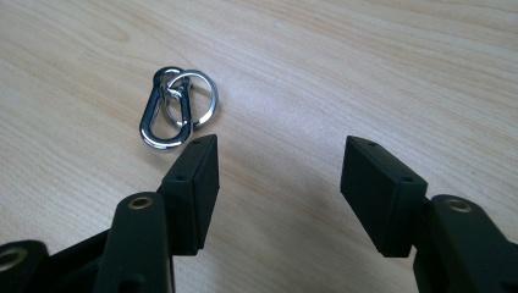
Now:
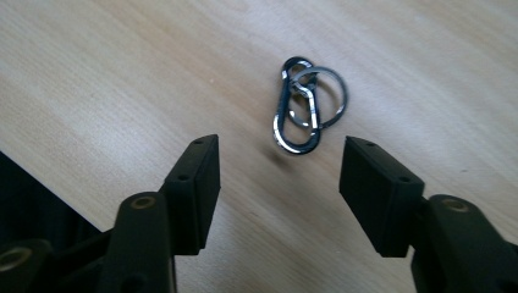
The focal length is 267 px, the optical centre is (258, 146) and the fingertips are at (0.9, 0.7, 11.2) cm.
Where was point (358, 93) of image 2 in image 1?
[233, 91]
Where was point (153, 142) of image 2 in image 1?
[34, 167]
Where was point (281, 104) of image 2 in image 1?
[149, 107]
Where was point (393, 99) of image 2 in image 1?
[267, 91]
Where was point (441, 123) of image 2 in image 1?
[316, 105]
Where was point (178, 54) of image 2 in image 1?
[65, 83]
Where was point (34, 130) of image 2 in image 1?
out of view
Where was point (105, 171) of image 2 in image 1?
out of view
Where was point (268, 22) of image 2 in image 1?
[147, 46]
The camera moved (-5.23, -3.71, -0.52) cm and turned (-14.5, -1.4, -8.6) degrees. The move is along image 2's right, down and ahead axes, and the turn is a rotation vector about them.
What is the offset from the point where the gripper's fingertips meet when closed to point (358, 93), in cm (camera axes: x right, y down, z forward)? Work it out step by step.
Match in image 1: (233, 91)
Lens distortion: small
Without the rotation = (233, 91) rotated by (14.5, 1.4, 8.6) degrees = (252, 12)
Shift in x = 252 - 358 = -106 px
Pixels from centre = 252 - 258 = -6 px
Depth = (focal length · move right - pixels from centre · move ahead) / shift = (267 · (-5.23) - (-6) · (-0.52)) / (-106) = (-1396.41 - 3.12) / (-106) = -1399.53 / (-106) = 13.2 cm
Right of the camera = (x - centre x) · depth / focal length = (358 - 258) · 13.2 / 267 = 4.9 cm
Down from the camera = (y - centre y) · depth / focal length = (93 - 146) · 13.2 / 267 = -2.6 cm
Offset = (right, down, depth) - fingertips = (4.9, -2.6, 13.2) - (0.9, 0.7, 11.2) = (4.0, -3.3, 2.0) cm
Would closing now pinch that exact spot? no
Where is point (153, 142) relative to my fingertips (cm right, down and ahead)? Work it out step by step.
Match in image 1: (34, 167)
Lens distortion: small
Without the rotation = (34, 167) rotated by (14.5, 1.4, 8.6) degrees = (43, 66)
Shift in x = 43 - 153 = -110 px
Pixels from centre = 43 - 258 = -215 px
Depth = (focal length · move right - pixels from centre · move ahead) / shift = (267 · (-5.23) - (-215) · (-0.52)) / (-110) = (-1396.41 - 111.8) / (-110) = -1508.21 / (-110) = 13.7 cm
Right of the camera = (x - centre x) · depth / focal length = (153 - 258) · 13.7 / 267 = -5.4 cm
Down from the camera = (y - centre y) · depth / focal length = (142 - 146) · 13.7 / 267 = -0.2 cm
Offset = (right, down, depth) - fingertips = (-5.4, -0.2, 13.7) - (0.9, 0.7, 11.2) = (-6.3, -0.9, 2.5) cm
Would closing now pinch that exact spot? no
